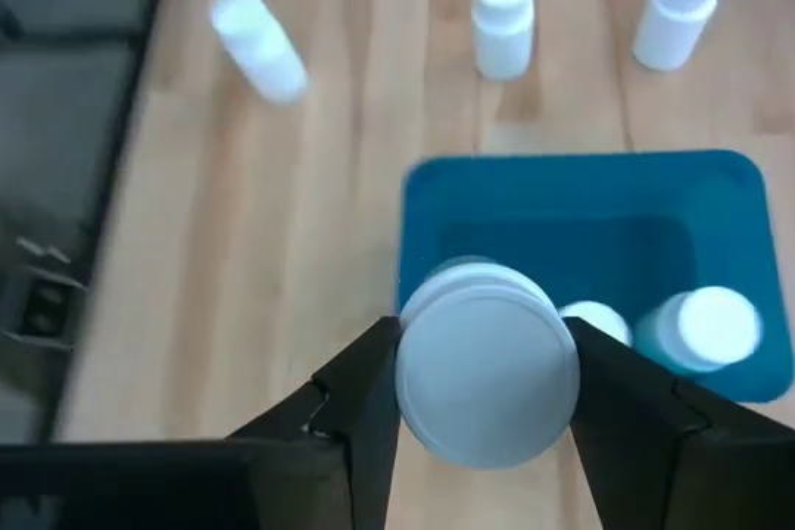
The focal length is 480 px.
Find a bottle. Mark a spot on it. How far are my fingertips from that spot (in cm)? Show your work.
Where the fingertips would meet: pixel (492, 343), depth ≈ 10.9 cm
Bottle: pixel (501, 22), depth ≈ 30.0 cm
Forward = object depth - fingertip depth = 30.0 - 10.9 = 19.1 cm
Right of the fingertips ≈ 2.4 cm
Down from the fingertips ≈ -16.9 cm
Straight-line distance = √(forward² + right² + down²) = √(19.1² + 2.4² + (-16.9)²) = 25.6 cm
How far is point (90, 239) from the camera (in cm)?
35.0
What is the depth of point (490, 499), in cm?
27.2
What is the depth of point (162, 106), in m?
0.38
